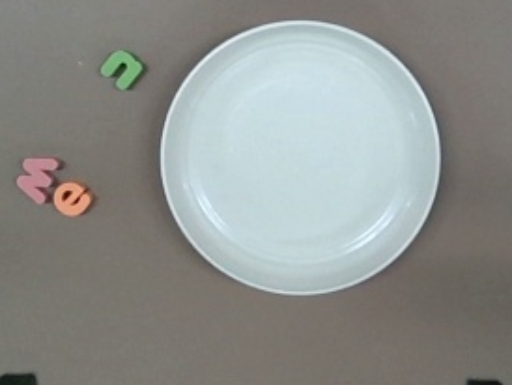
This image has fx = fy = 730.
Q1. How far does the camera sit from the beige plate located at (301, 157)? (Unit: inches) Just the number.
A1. 20.9

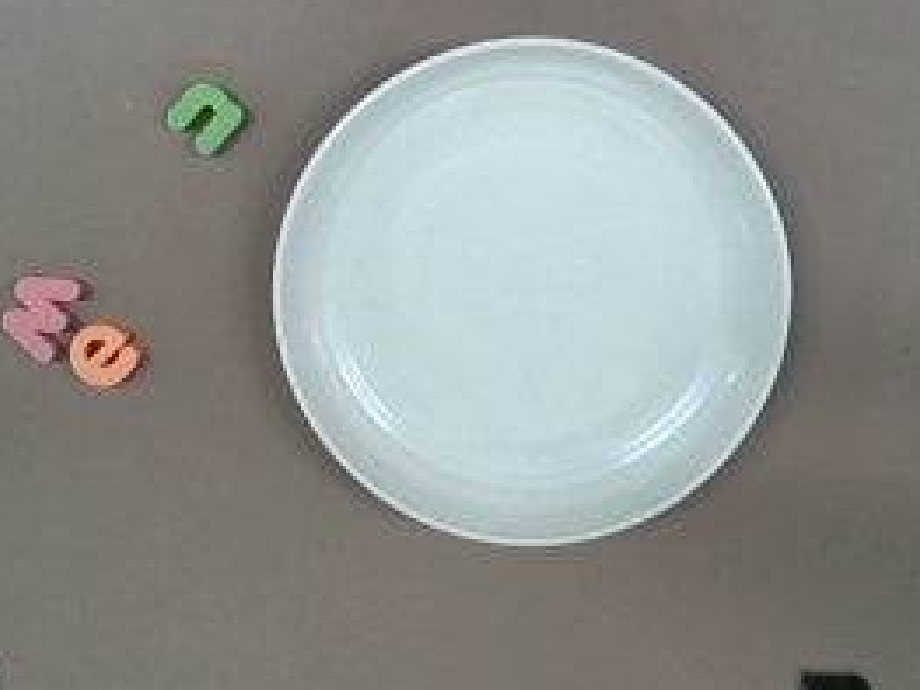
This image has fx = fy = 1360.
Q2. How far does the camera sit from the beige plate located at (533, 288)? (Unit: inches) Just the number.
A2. 21.1

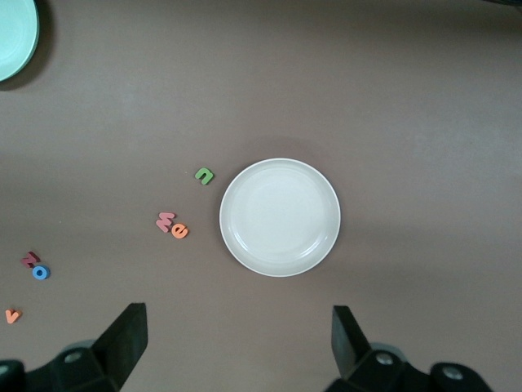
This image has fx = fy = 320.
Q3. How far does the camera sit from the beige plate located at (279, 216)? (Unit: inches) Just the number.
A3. 21.1

